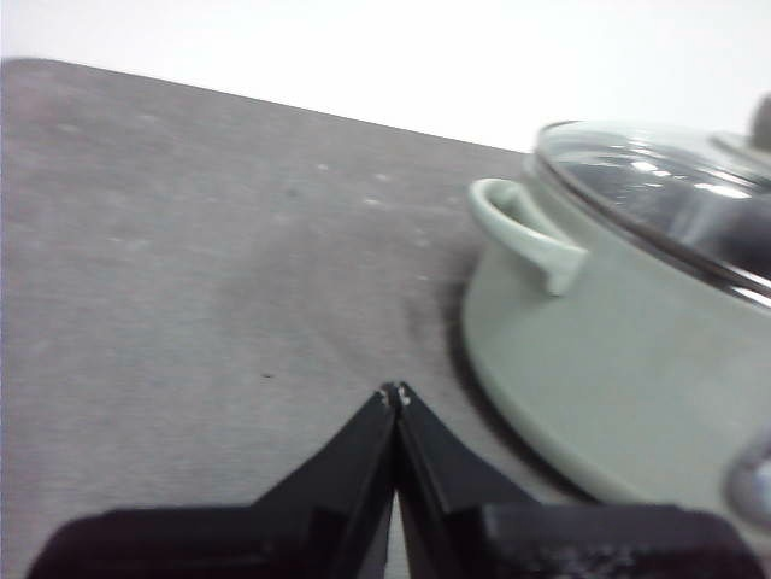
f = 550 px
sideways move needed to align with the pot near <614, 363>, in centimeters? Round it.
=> Looks like 9 cm to the right.
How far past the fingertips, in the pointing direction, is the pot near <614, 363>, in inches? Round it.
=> About 4 in.
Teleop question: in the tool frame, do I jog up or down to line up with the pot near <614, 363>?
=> It's down in the gripper's frame.
